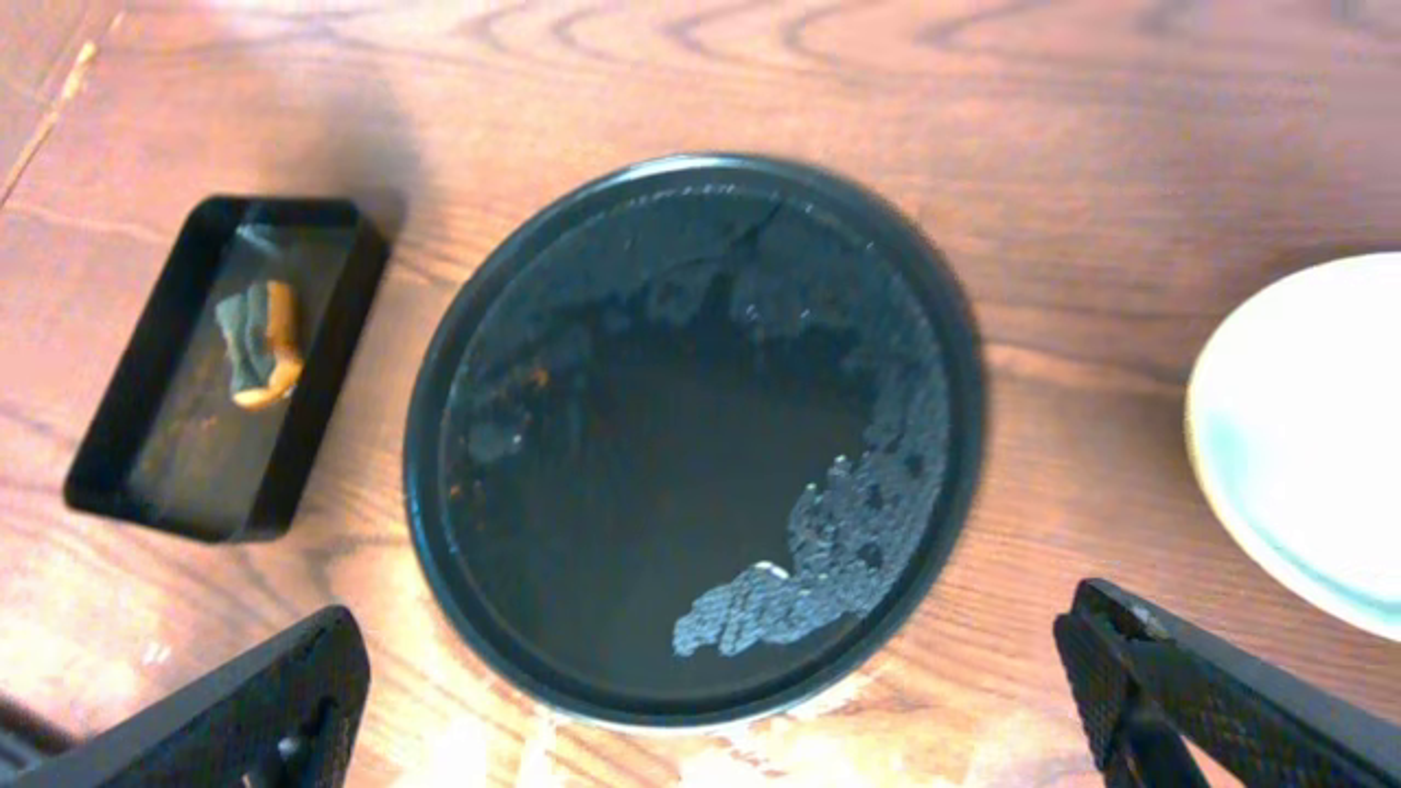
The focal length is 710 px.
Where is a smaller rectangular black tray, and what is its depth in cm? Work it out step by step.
Location: (191, 467)
Endpoints: (167, 530), (290, 200)
Apparent size = sqrt((290 - 167)**2 + (530 - 200)**2) = 352 px
True size ~ 27.4 cm
Depth = focal length * true size / apparent size = 710 * 27.4 / 352 = 55.3 cm
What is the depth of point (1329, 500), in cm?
33.2
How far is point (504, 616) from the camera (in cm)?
43.0
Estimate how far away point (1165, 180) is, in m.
0.409
